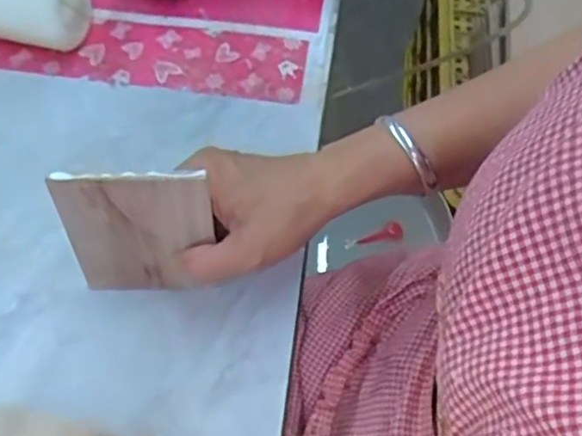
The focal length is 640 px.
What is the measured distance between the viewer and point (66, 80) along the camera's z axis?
0.516 metres

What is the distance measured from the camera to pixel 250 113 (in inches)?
19.99

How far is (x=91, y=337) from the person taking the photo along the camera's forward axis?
0.414 meters

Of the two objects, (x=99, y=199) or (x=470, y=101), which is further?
(x=470, y=101)

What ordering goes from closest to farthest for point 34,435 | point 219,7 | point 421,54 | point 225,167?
point 34,435 < point 225,167 < point 219,7 < point 421,54

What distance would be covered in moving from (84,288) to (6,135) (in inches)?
5.63

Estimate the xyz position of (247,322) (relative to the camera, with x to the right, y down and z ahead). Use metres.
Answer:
(-0.029, 0.070, 0.427)

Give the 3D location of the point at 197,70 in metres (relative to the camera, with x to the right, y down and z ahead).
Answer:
(-0.079, -0.124, 0.540)

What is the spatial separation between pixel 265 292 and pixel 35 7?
330mm

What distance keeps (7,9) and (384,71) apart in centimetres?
119.7

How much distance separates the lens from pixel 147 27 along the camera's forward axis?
22.20 inches

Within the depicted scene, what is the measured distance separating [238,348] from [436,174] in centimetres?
17.0

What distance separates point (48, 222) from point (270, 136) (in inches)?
7.03

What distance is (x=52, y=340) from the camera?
0.416 m

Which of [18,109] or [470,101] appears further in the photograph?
[18,109]

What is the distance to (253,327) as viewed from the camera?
1.397ft

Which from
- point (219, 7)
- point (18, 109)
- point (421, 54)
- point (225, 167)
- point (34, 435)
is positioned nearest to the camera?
point (34, 435)

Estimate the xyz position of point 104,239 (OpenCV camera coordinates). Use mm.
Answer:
(-112, 13, 385)

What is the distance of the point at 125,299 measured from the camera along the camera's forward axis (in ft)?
1.420

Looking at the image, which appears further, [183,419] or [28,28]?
[28,28]

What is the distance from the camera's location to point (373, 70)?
1597mm

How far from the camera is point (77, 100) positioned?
498 mm

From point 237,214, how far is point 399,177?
0.104 metres
